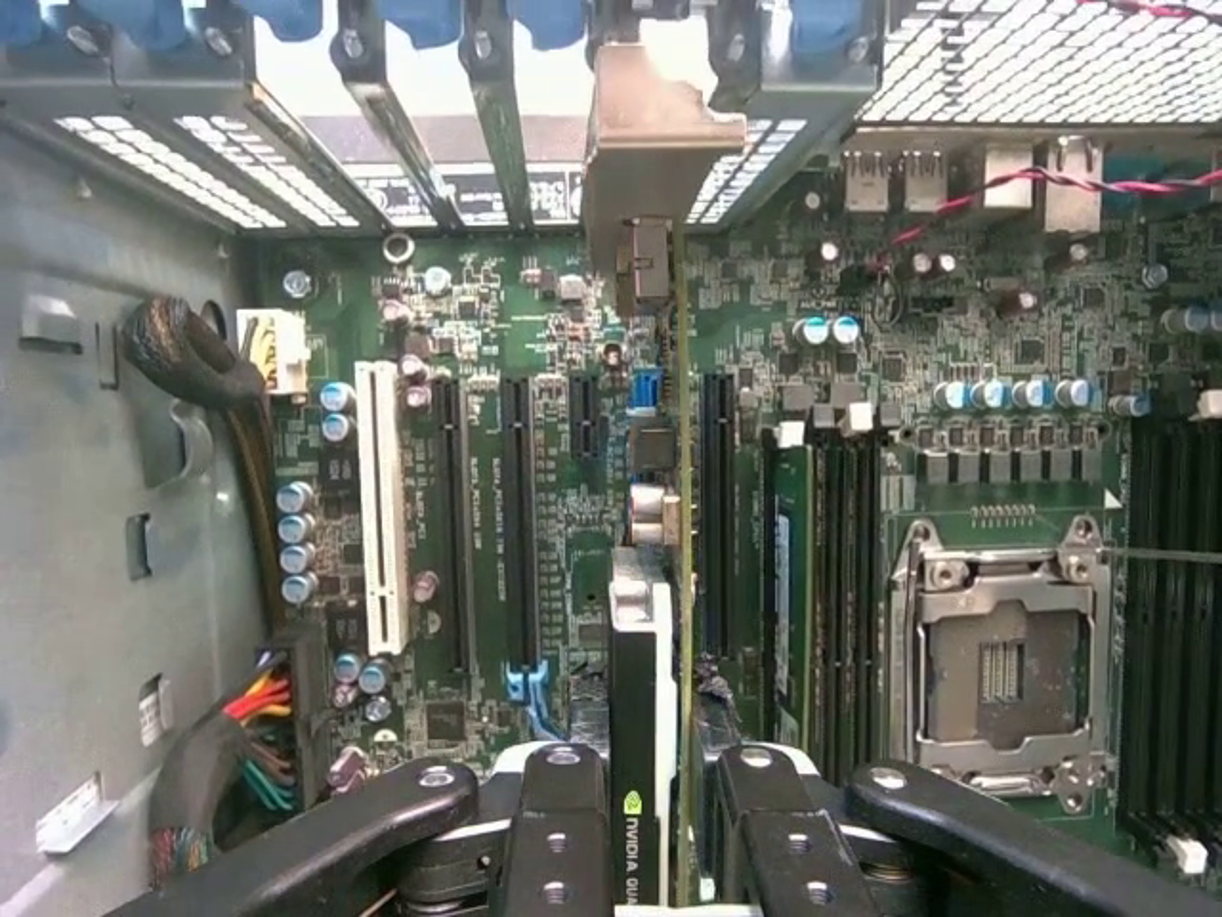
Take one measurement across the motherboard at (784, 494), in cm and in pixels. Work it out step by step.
Physical size ≈ 27.7 cm
Edge pixels: (276, 447), (1132, 527)
Apparent size = √((1132 − 276)² + (527 − 447)²) = 860 px
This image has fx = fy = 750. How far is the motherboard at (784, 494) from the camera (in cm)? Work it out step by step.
Distance = focal length × physical size ÷ apparent size = 750 × 27.7 ÷ 860 = 24.2 cm
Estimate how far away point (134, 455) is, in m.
0.169
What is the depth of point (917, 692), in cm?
24.3
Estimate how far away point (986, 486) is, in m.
0.243
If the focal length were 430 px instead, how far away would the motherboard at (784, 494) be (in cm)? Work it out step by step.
Distance = focal length × physical size ÷ apparent size = 430 × 27.7 ÷ 860 = 13.8 cm
